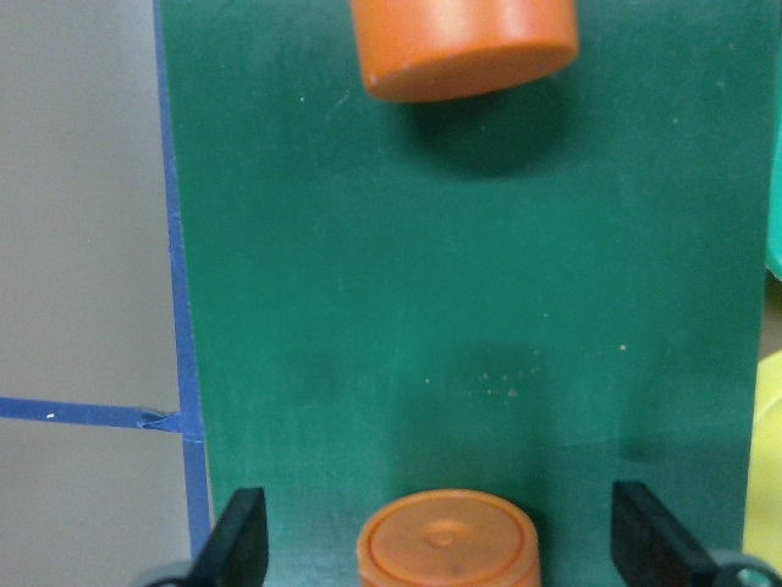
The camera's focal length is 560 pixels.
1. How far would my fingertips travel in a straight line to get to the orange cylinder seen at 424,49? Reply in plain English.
The separation between the fingertips and the orange cylinder seen at 424,49 measures 11.8 cm.
